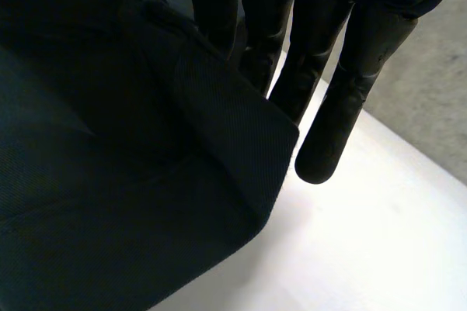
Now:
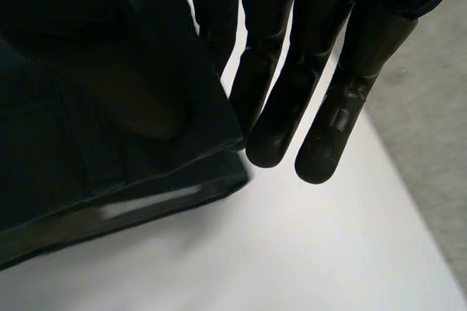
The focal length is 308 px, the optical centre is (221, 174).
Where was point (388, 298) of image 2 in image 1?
out of view
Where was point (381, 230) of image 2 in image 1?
out of view
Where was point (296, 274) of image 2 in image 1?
out of view
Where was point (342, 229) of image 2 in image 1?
out of view
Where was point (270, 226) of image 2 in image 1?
out of view
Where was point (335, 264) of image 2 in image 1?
out of view
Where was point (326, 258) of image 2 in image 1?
out of view
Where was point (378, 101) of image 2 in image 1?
[466, 163]
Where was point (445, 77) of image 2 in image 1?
out of view
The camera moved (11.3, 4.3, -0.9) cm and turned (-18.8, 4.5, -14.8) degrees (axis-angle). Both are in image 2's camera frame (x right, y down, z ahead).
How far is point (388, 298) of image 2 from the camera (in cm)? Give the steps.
In image 1: out of view, so can't triangulate
Depth ≈ 44.8 cm
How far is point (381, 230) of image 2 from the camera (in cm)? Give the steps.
In image 1: out of view, so can't triangulate
Depth ≈ 48.4 cm
